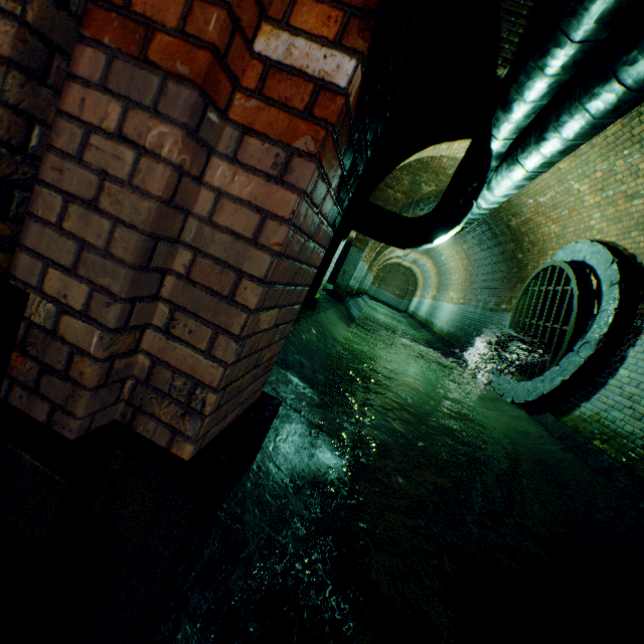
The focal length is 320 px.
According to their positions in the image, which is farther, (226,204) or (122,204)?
(226,204)

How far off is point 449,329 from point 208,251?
1461cm

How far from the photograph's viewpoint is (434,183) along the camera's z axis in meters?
8.98

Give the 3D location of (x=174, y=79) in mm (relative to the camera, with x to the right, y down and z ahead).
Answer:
(-356, -584, 777)

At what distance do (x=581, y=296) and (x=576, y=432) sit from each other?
2.20 m

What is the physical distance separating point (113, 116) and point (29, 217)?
1.21ft

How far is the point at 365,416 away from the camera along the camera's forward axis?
12.1 ft

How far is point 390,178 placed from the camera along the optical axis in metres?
9.49

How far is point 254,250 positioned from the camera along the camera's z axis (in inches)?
37.3

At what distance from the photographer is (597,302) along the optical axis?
5230 mm

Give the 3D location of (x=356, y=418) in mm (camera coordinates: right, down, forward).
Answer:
(344, 952, 3191)

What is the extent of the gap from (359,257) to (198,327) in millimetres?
10157

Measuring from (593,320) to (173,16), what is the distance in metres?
6.46

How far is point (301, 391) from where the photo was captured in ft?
9.87

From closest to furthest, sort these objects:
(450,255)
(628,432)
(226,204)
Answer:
(226,204), (628,432), (450,255)

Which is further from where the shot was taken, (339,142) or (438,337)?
(438,337)

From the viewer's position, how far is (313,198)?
1013mm

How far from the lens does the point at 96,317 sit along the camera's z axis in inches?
34.5

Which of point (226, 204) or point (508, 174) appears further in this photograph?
point (508, 174)

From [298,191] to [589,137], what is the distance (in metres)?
4.55

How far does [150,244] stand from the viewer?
0.86 m

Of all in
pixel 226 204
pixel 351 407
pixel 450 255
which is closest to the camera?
pixel 226 204

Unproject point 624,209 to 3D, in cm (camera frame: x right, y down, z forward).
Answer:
(484, -180, 516)
